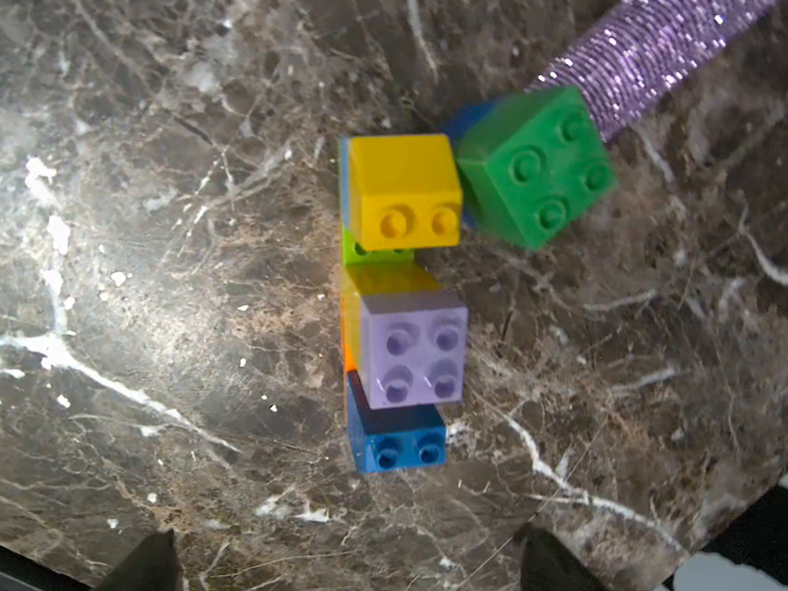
After trading the spots of the glittery purple microphone at [694, 21] and the lego fork at [409, 324], which way would the lego fork at [409, 324] have moved in the picture, right or left? Answer: Right.
Zoomed in at the bottom of this image and scrolling up, which of the lego fork at [409, 324] or the glittery purple microphone at [694, 21] comes into view first? Answer: The lego fork.
If the gripper swept sideways toward the glittery purple microphone at [694, 21], which of its sides, right or left, would the gripper reach last, as seen from the camera? Answer: Right.
